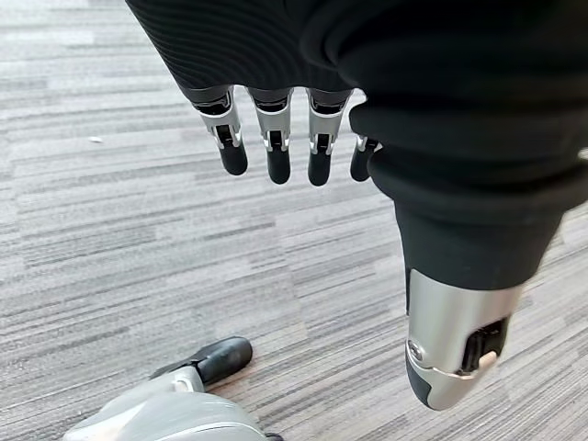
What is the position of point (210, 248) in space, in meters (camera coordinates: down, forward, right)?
(0.024, 0.595, -0.187)

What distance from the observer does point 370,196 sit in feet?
2.461

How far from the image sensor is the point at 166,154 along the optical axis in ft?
2.009

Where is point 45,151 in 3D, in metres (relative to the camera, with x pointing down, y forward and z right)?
(-0.164, 0.547, -0.488)

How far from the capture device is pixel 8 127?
1.764ft

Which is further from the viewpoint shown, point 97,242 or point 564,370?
point 564,370

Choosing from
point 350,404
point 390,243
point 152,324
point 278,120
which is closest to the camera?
point 278,120

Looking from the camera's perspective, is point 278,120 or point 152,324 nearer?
point 278,120

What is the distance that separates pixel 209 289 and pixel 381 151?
22.23 inches

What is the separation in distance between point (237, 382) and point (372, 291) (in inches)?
13.94

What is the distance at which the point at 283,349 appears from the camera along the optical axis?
592mm

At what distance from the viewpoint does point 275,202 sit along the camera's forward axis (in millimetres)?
661

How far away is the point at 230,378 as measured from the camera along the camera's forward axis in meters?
0.552

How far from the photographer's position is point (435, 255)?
60mm

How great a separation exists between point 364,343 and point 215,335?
1.067ft

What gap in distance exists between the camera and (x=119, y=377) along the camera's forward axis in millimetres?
497

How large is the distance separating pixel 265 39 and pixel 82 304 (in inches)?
23.80

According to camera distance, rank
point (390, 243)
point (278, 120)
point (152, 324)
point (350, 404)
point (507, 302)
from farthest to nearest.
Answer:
point (390, 243)
point (350, 404)
point (152, 324)
point (278, 120)
point (507, 302)

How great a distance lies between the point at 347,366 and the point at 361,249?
266mm

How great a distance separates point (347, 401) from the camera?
60.7 centimetres

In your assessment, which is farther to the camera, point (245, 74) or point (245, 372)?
point (245, 372)

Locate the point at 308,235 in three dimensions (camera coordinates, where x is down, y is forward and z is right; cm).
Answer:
(-0.3, 66.7, 1.7)

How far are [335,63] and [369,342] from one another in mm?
673
